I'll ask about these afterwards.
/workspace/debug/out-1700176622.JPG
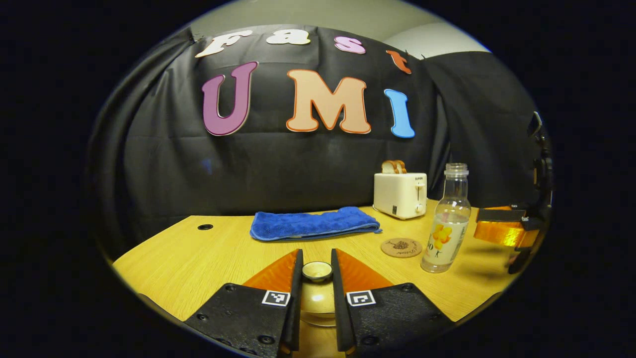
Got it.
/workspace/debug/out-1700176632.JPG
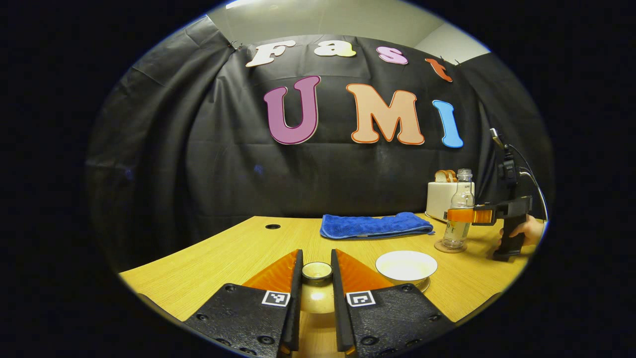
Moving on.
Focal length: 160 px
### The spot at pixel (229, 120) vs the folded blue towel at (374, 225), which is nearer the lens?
the folded blue towel at (374, 225)

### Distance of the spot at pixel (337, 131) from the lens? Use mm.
575 millimeters

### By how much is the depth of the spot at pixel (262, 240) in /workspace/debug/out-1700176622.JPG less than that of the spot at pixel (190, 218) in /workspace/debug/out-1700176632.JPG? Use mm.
107 millimeters

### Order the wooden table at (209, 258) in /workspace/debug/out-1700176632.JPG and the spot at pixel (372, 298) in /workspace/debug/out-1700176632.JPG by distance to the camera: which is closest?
the spot at pixel (372, 298) in /workspace/debug/out-1700176632.JPG

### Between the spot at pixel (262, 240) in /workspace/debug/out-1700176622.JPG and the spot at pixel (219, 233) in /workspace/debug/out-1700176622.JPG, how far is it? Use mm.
136 millimeters

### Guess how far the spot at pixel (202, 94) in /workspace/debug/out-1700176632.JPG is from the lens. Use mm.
415 millimeters

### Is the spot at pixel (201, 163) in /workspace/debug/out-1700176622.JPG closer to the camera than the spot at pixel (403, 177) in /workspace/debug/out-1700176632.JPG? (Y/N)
Y

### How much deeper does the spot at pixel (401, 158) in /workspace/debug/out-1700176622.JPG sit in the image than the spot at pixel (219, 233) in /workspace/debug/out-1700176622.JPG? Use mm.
285 millimeters

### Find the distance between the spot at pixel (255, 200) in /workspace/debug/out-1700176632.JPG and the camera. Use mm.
625 millimeters

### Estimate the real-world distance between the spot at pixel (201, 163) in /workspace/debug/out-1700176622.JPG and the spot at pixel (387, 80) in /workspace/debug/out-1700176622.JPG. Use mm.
927 millimeters

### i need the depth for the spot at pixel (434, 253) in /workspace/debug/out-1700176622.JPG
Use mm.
161 millimeters

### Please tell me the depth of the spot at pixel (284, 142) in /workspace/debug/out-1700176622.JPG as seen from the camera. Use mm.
520 millimeters

